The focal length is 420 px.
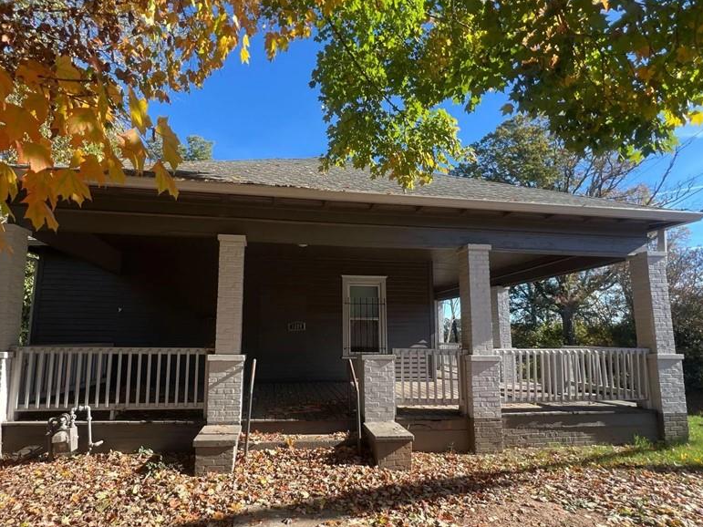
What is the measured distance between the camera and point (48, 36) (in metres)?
4.14

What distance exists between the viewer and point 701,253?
1731 cm

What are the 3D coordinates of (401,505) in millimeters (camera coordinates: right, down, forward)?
(478, 2381, 4014)

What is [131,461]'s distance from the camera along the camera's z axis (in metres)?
4.72

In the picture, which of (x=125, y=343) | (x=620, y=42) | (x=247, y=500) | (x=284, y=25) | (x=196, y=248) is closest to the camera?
(x=620, y=42)

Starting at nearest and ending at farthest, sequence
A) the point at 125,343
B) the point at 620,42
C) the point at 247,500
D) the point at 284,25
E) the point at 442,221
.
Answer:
the point at 620,42, the point at 247,500, the point at 284,25, the point at 442,221, the point at 125,343

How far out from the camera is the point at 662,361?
6.71 metres

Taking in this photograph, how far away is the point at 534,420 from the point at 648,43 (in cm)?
492

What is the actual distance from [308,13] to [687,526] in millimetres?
6436

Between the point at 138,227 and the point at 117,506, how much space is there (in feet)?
11.3

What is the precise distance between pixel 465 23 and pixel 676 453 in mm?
6445

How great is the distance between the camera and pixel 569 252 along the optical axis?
688 centimetres

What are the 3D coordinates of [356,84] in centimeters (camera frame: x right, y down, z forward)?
(3, -243, 595)

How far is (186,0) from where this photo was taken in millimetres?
4039

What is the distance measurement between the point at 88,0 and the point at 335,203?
3536mm

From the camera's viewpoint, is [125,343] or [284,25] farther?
[125,343]

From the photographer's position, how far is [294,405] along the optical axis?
21.2ft

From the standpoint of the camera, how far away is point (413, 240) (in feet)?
20.9

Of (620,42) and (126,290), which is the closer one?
(620,42)

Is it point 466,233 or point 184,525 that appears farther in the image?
point 466,233

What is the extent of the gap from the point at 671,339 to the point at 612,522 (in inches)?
157

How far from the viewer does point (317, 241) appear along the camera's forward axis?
239 inches

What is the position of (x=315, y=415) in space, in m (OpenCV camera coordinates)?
(-0.54, 2.18, 5.84)
